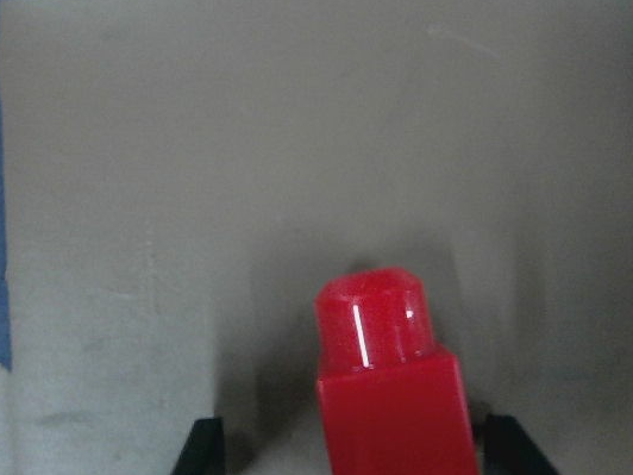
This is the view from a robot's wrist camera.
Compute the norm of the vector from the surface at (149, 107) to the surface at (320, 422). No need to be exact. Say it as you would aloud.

Ninety-eight millimetres

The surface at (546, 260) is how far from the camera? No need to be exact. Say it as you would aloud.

One hundred forty-eight millimetres

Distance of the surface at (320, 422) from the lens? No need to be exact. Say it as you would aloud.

One hundred fifty millimetres

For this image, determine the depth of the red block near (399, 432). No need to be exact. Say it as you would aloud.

One hundred twenty-one millimetres

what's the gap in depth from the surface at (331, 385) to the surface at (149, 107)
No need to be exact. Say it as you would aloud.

Twenty-eight millimetres

